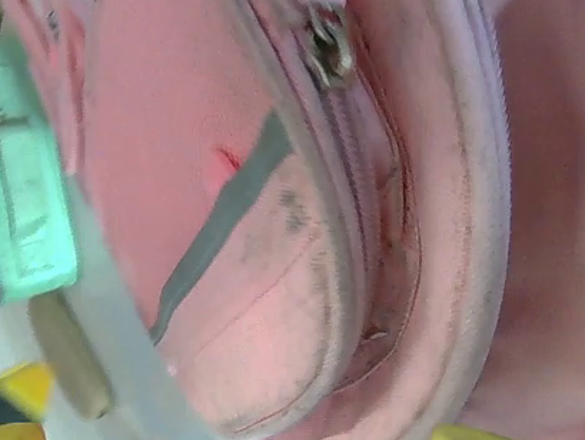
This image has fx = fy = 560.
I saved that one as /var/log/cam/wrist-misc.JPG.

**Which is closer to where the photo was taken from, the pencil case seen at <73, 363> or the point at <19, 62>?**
point at <19, 62>

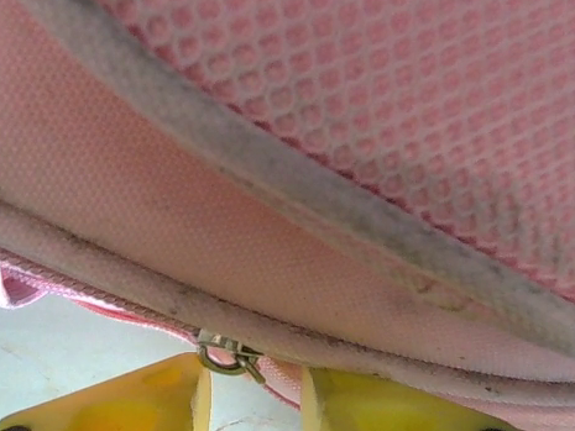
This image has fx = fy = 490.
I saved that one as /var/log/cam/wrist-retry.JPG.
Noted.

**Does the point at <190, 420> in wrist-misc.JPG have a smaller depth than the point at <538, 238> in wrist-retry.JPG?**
No.

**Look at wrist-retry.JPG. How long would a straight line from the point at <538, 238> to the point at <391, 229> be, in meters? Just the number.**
0.019

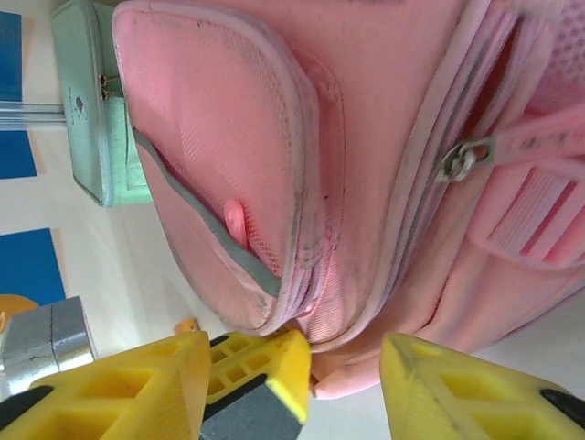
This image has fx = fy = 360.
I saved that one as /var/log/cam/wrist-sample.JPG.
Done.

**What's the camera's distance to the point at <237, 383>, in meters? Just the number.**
0.153

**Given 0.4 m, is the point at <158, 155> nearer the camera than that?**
Yes.

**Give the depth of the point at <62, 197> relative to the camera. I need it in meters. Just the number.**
0.738

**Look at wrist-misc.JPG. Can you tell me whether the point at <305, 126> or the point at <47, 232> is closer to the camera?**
point at <305, 126>

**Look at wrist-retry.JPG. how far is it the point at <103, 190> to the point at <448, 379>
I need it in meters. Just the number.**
0.060

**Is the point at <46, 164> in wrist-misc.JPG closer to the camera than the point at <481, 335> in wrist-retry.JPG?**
No.

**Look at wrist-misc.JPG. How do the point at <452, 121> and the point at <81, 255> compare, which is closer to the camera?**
point at <452, 121>

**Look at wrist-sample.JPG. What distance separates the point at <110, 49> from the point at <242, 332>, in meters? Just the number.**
0.390

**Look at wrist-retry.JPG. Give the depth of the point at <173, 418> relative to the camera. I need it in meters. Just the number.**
0.067

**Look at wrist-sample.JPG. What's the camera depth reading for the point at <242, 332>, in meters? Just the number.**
0.182

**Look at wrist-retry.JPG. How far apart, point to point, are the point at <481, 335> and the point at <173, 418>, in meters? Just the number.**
0.046

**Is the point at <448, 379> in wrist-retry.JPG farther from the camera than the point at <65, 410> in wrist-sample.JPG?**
Yes.

